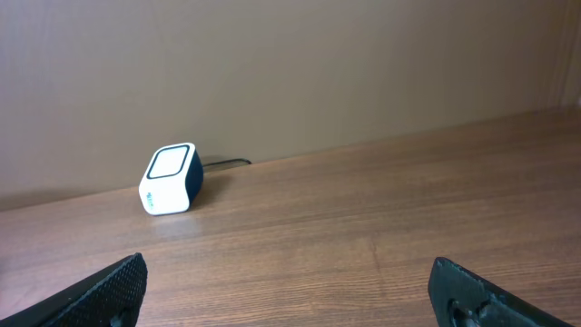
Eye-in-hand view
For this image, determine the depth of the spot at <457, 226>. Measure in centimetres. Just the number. 35.3
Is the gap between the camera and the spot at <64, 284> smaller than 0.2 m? No
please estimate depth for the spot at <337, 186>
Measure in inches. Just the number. 19.5
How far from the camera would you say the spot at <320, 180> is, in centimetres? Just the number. 52.5
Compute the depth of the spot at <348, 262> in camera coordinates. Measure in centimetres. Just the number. 33.9
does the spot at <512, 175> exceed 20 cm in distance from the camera Yes
